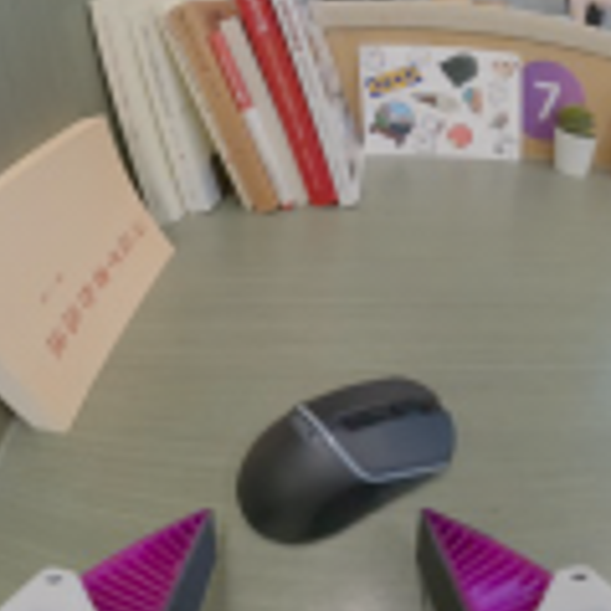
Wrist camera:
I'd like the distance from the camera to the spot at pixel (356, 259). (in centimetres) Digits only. 36.4
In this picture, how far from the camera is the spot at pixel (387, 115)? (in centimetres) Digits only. 52.2
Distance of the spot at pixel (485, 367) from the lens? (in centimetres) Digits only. 25.8
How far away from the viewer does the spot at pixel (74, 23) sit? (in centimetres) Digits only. 29.8
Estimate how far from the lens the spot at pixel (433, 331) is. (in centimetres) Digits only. 28.9
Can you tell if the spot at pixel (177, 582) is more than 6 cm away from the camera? Yes
